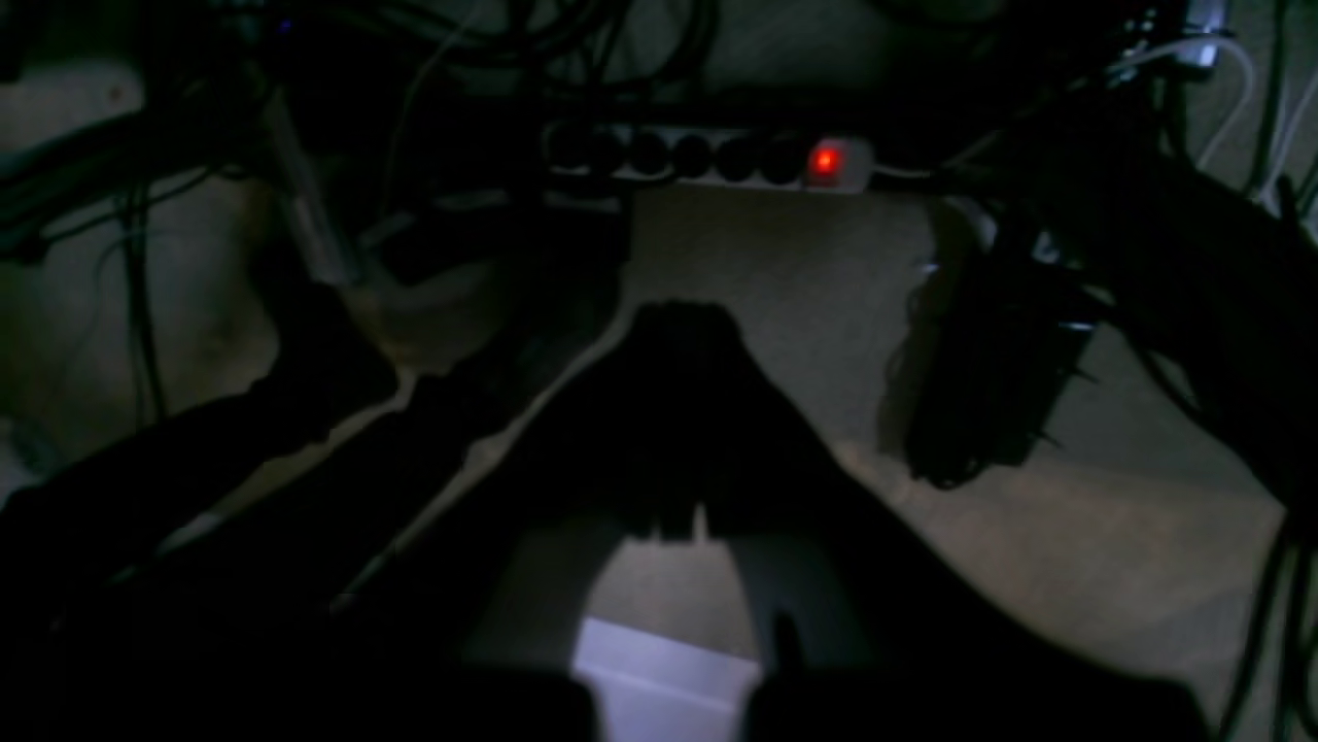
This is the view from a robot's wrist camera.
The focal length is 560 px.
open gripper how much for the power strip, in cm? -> It measures about 5.0 cm.
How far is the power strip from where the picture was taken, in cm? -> Roughly 52.7 cm.
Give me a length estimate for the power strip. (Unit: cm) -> About 32.0 cm, I think.
